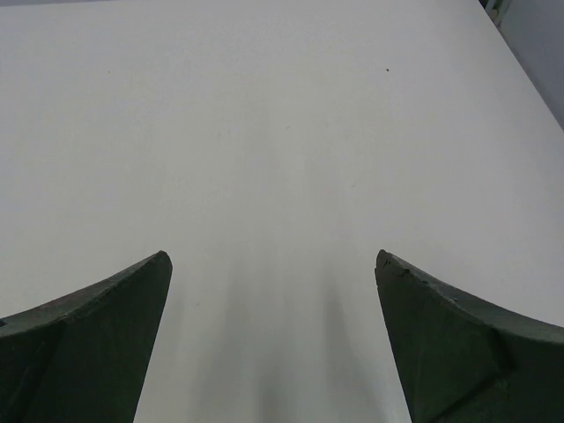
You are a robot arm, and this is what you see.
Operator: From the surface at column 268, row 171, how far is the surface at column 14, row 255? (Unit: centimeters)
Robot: 19.2 centimeters
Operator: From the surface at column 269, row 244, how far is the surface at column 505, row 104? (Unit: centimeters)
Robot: 25.1 centimeters
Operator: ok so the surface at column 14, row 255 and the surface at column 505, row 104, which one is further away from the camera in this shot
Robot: the surface at column 505, row 104
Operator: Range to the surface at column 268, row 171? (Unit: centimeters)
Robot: 27.3 centimeters
